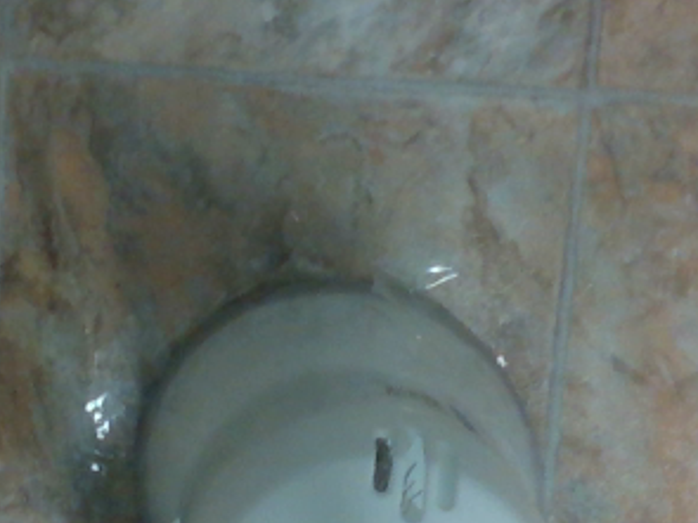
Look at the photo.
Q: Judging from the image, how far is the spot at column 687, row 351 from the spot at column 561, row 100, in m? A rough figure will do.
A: ~0.10 m
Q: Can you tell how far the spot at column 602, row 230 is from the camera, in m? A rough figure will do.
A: ~0.50 m
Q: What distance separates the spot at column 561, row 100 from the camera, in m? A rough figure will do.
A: ~0.50 m
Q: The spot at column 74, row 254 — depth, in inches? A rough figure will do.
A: ~19 in
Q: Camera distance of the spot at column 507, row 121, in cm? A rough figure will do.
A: ~50 cm
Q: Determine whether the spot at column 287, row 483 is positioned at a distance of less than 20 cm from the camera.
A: no
